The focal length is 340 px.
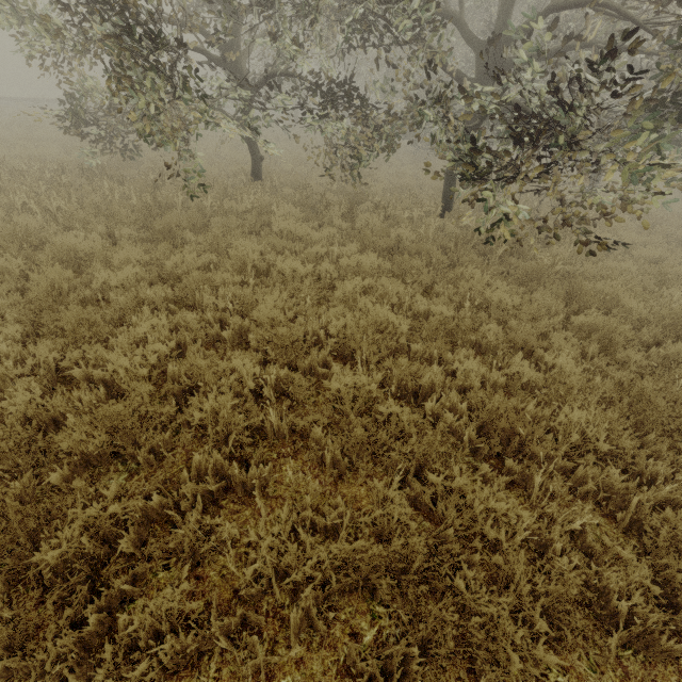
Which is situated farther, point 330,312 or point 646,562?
point 330,312

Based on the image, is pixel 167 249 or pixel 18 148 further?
pixel 18 148

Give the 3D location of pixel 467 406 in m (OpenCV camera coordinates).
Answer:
(1.49, 0.77, 4.03)

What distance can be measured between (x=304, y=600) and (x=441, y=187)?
14.2 meters

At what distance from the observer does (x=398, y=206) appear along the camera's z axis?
995 cm

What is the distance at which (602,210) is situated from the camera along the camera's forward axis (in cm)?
504

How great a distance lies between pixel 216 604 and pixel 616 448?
4.07 metres

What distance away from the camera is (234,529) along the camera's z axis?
2.60 meters

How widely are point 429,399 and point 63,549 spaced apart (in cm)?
338

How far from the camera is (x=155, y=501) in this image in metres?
2.71

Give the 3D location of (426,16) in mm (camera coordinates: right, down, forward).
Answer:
(1520, -5750, 6043)

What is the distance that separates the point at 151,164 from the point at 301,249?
8429 millimetres

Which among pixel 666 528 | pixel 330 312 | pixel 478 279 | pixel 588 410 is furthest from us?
pixel 478 279

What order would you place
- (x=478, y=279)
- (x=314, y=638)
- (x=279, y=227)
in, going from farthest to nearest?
(x=279, y=227) → (x=478, y=279) → (x=314, y=638)

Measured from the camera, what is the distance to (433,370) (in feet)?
14.0

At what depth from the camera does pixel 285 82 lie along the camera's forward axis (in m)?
25.1

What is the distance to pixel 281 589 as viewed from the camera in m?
2.56

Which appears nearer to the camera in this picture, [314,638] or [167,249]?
[314,638]

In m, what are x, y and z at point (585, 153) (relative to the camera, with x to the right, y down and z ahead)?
(3.31, -2.53, 4.62)

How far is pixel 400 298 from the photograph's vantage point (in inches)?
233

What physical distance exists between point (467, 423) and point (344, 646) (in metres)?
2.32

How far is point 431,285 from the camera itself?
22.1ft

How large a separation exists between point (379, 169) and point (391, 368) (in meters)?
13.5
